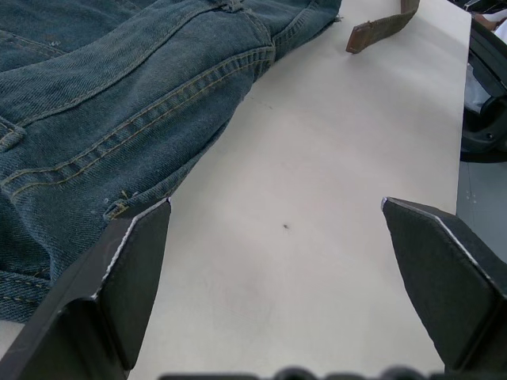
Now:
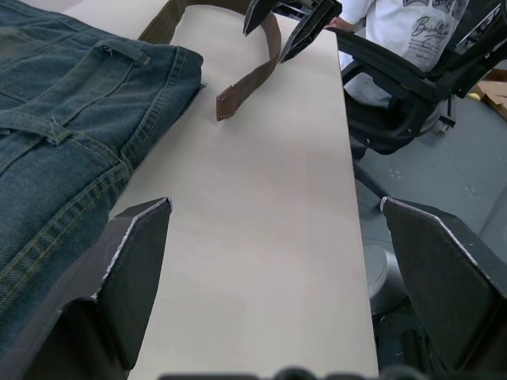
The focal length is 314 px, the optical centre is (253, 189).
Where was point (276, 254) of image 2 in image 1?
hidden
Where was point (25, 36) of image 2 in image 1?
out of view
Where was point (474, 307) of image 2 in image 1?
on the gripper
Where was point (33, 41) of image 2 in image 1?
out of view
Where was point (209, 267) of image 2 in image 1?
[366, 201]
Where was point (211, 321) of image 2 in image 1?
[367, 241]
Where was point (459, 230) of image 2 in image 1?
on the gripper
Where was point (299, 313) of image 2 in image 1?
hidden
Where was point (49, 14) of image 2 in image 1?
out of view
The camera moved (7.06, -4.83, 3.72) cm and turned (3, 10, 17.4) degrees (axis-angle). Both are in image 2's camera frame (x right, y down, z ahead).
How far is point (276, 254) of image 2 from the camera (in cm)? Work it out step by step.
Match in image 1: hidden, so can't triangulate
Depth ≈ 21.9 cm
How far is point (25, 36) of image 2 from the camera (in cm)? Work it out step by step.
Match in image 1: out of view, so can't triangulate
Depth ≈ 31.2 cm
